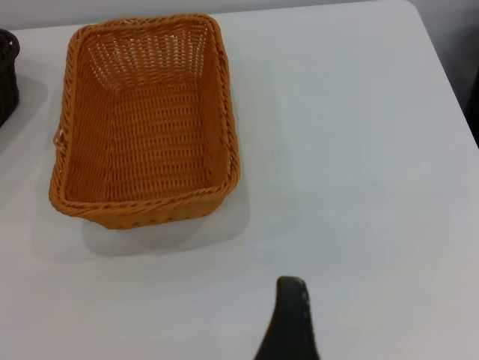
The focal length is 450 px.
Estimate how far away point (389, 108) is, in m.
0.623
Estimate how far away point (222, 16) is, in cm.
75.2
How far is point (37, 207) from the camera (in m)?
0.566
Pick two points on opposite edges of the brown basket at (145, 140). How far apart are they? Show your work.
Actual size ≈ 19.9 cm
Edges: (58, 128), (232, 116)
Size in pixels = √((232 - 58)² + (128 - 116)²) = 174 px
